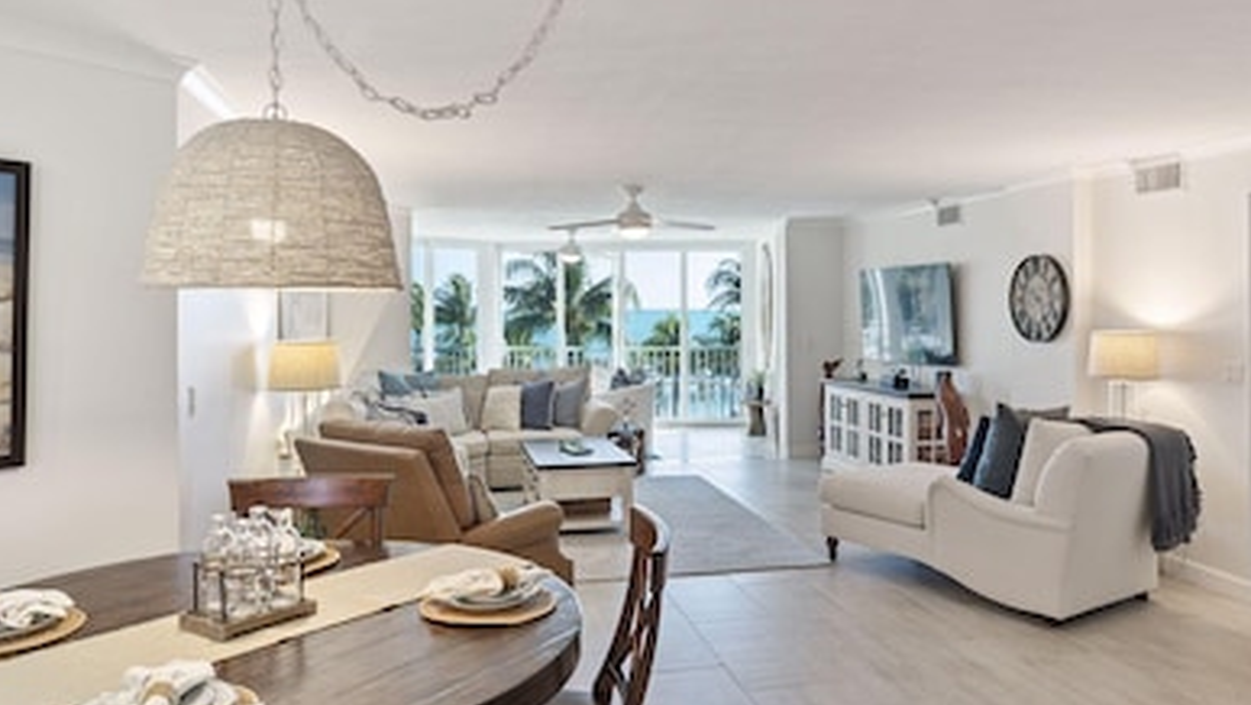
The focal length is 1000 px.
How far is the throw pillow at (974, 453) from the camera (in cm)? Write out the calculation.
Opposite edges: (984, 415), (964, 482)
True size ≈ 38.4 cm
Size in the image = √((984 - 964)² + (482 - 415)²) = 70 px
Distance from the camera = focal length · true size / size in the image = 1000 · 38.4 / 70 = 548.6 cm
